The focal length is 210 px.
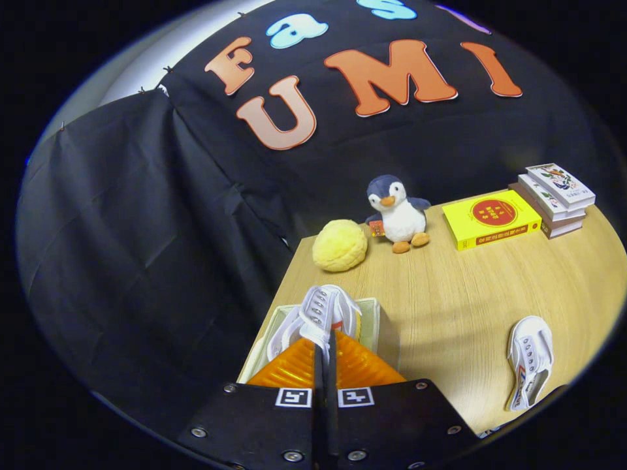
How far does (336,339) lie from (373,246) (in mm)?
511

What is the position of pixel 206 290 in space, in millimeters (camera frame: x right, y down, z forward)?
(-442, 253, 777)

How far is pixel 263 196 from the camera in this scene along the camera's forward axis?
969mm

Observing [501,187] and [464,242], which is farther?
[501,187]

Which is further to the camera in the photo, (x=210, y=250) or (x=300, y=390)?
(x=210, y=250)

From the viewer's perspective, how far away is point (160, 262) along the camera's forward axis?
25.92 inches

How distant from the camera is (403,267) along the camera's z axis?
481mm

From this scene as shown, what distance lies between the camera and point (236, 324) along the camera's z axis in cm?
82.3

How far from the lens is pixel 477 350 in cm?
22.6

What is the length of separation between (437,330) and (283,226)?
2.813 ft

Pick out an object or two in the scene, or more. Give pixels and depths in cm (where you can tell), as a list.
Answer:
- open storage box (375, 320)
- yellow book (490, 219): 39.7 cm
- wooden table (474, 294): 31.9 cm
- white shoe (317, 316): 14.5 cm
- yellow bun-shaped plush (340, 244): 53.9 cm
- penguin plush (398, 211): 50.6 cm

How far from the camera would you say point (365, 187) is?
0.762 m

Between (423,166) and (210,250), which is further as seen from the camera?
(210,250)

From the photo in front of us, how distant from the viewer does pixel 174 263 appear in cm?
70.0

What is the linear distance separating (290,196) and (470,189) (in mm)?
733

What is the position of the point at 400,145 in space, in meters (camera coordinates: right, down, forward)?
(0.276, -0.334, 0.597)

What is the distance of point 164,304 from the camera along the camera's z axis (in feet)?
2.009

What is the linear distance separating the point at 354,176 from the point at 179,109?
982 mm
